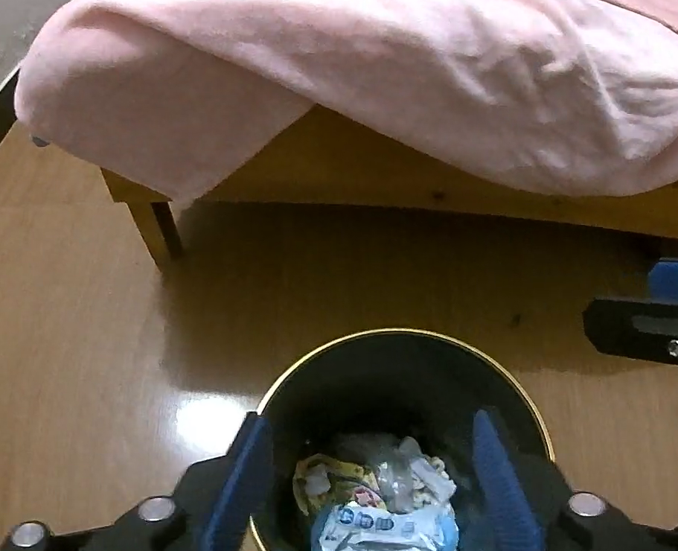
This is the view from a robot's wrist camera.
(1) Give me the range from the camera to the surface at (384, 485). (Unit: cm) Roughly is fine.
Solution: 47
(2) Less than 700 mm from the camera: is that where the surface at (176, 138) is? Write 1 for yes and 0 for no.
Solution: 1
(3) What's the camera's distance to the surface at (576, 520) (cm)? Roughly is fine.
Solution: 6
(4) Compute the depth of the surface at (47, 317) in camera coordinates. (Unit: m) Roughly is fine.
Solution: 0.63
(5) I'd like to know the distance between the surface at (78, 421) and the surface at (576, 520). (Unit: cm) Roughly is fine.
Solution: 65
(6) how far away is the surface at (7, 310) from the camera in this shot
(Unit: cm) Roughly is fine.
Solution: 63
